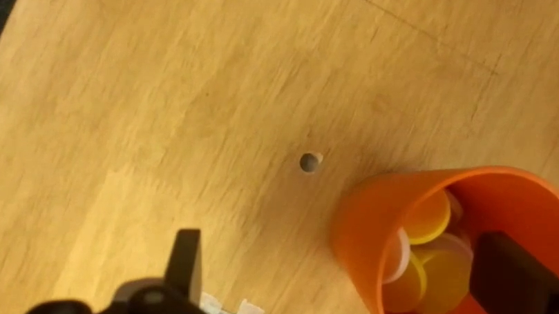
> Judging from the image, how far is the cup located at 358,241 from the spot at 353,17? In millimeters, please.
The estimated distance from the spot at 353,17 to the cup located at 358,241 is 110mm.
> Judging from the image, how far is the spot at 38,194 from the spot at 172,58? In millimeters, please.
The estimated distance from the spot at 172,58 to the spot at 38,194 is 89mm.
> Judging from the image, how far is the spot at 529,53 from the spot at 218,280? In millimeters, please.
The estimated distance from the spot at 218,280 to the spot at 529,53 is 192mm.
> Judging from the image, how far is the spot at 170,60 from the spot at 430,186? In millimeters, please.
The estimated distance from the spot at 430,186 to the spot at 170,60 is 129mm.
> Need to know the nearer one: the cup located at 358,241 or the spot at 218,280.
Of the cup located at 358,241 and the spot at 218,280, the shallower in depth is the cup located at 358,241.
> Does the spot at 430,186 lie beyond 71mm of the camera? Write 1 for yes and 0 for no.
1
